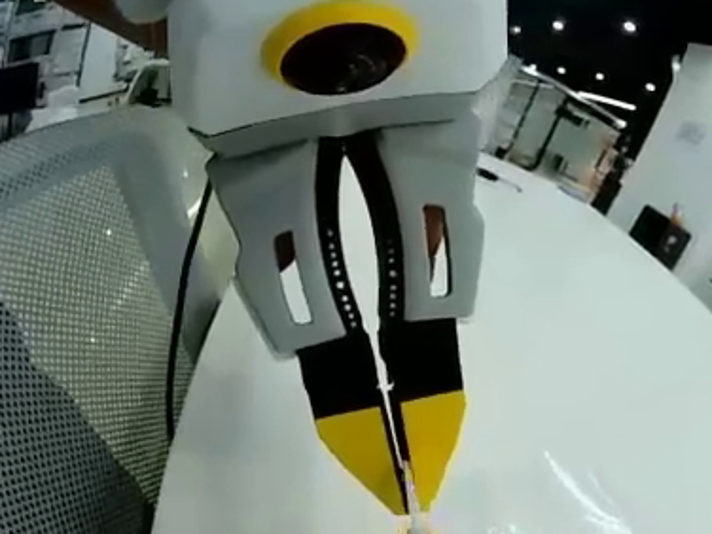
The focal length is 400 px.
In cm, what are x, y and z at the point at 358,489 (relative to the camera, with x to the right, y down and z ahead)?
(-0.1, 11.5, 18.6)

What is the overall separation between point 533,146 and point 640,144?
9.792 feet

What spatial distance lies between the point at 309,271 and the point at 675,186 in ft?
9.69

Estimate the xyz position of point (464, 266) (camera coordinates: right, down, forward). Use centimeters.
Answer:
(3.1, -0.1, 11.3)

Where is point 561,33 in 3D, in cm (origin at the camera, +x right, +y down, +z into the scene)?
(231.1, -306.1, 389.3)

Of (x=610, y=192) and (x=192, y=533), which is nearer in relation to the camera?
(x=192, y=533)

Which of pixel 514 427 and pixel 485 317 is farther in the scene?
pixel 485 317

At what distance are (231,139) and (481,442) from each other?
234mm

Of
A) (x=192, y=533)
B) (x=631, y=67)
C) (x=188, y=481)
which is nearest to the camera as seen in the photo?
(x=192, y=533)

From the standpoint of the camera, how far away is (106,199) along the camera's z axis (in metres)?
0.22

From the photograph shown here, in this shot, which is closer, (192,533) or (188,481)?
(192,533)

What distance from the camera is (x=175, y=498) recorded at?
15.5cm

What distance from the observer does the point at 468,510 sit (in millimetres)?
186

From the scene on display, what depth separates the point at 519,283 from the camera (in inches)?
19.29

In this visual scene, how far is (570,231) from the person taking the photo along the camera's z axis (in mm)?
896

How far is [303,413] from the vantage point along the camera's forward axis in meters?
0.22

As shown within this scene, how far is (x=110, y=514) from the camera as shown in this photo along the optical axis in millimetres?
145

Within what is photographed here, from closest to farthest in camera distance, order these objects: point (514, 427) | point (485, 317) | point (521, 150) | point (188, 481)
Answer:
point (188, 481)
point (514, 427)
point (485, 317)
point (521, 150)

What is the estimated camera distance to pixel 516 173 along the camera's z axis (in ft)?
4.83

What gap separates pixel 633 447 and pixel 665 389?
6.88 inches

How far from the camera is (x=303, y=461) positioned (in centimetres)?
19.5

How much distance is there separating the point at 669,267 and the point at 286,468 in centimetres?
264.2

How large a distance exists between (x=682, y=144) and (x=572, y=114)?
319.7cm
